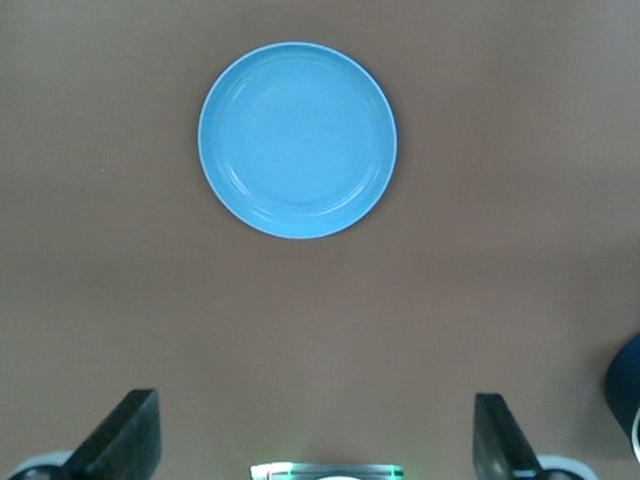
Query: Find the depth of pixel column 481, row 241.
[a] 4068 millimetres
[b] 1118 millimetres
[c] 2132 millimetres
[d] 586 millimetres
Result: [d]
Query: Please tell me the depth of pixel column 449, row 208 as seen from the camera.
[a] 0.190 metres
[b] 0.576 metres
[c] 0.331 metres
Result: [b]
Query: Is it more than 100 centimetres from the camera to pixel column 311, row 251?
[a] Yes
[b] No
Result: [b]
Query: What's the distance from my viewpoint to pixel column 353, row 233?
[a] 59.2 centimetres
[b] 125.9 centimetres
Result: [a]
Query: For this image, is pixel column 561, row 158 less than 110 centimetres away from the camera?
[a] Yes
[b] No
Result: [a]
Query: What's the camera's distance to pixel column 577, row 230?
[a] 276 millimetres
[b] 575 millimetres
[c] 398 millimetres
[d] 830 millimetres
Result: [b]
